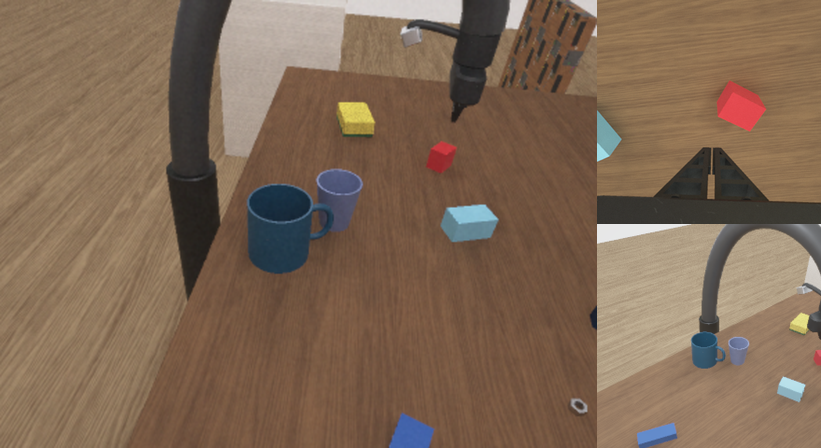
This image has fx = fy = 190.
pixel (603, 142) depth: 0.255 meters
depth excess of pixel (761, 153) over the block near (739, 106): 0.083 meters
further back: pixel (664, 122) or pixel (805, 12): Pixel (664, 122)
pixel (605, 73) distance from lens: 0.244 meters
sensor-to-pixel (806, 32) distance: 0.221 meters
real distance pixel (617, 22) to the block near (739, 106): 0.167 meters
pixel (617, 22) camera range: 0.218 meters
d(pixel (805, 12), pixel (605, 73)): 0.247 meters
